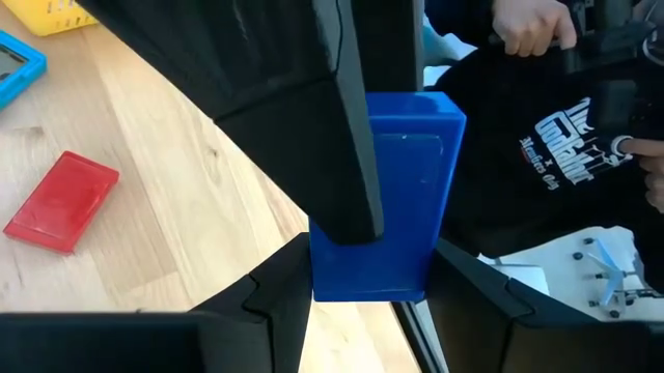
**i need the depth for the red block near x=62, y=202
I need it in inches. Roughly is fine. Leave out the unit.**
8

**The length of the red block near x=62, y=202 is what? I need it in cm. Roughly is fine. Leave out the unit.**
6

